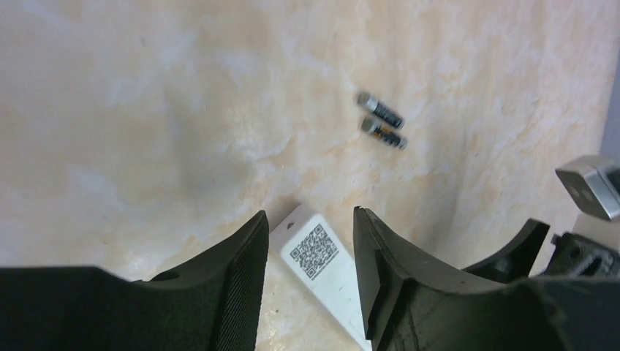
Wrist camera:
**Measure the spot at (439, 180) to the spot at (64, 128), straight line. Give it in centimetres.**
About 27.2 centimetres.

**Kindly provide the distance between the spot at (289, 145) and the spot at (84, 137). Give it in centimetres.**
About 10.1 centimetres.

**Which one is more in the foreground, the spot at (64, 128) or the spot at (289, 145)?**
The spot at (64, 128).

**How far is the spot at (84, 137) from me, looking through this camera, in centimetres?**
About 13.2 centimetres.

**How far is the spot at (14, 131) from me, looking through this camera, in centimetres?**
About 12.0 centimetres.

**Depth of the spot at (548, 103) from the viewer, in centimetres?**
About 39.5 centimetres.

